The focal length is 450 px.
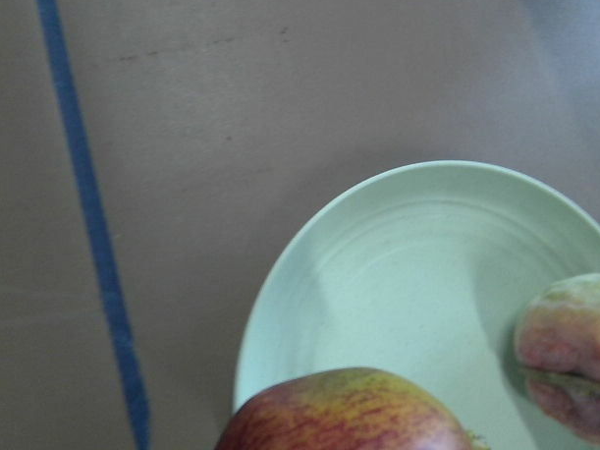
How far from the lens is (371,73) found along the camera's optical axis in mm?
277

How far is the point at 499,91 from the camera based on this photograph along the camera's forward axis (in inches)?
11.48

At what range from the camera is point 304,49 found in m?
0.272

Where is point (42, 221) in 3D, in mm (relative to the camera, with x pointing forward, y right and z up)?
(227, -129, 2)

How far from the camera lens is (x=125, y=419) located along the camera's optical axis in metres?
0.217

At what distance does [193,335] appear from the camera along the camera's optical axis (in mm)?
229

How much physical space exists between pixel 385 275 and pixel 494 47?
173 millimetres

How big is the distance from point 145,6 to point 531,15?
25.3 cm

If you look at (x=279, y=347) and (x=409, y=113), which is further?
(x=409, y=113)

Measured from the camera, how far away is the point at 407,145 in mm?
272

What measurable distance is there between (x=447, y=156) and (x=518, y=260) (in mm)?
73

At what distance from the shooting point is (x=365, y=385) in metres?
0.139

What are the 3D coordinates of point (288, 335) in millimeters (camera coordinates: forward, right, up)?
(223, -6, -54)

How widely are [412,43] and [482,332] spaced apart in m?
0.180

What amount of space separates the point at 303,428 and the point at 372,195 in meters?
0.135

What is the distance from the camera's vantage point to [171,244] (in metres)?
0.236

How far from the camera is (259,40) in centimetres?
26.8

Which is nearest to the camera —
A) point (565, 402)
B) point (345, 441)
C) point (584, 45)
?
point (345, 441)

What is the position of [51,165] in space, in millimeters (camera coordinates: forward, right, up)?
(232, -128, 31)

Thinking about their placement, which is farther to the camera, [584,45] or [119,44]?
[584,45]

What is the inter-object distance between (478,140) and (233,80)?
15.4 cm

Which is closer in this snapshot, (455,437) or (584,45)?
(455,437)

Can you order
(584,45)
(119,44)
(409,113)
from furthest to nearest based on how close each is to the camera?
(584,45), (409,113), (119,44)
